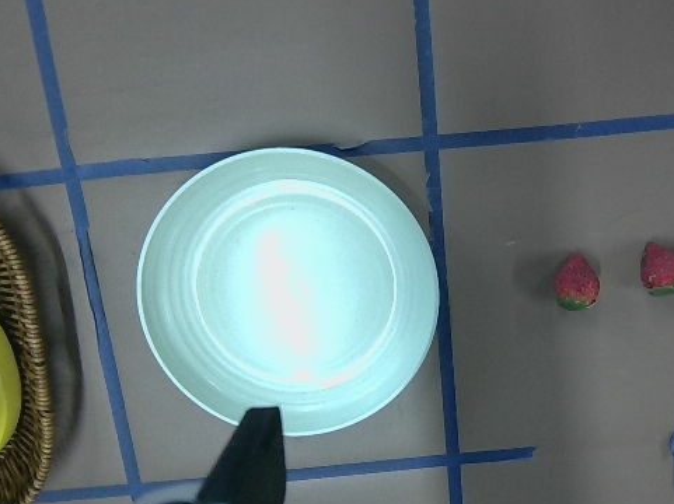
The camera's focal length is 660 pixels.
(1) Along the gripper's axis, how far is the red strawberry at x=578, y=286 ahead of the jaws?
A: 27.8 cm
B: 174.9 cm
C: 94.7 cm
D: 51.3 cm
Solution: A: 27.8 cm
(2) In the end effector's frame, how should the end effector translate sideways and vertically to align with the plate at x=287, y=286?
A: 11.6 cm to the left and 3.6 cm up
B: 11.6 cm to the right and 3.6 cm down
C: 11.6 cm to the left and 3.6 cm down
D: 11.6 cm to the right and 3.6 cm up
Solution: C: 11.6 cm to the left and 3.6 cm down
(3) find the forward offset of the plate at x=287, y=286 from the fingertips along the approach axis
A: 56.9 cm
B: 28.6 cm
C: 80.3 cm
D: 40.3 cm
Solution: B: 28.6 cm
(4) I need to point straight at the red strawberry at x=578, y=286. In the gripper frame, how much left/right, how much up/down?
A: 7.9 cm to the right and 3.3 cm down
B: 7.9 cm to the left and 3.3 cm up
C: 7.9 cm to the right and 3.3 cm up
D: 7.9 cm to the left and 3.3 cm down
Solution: A: 7.9 cm to the right and 3.3 cm down
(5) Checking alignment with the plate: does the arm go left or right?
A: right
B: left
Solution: B: left
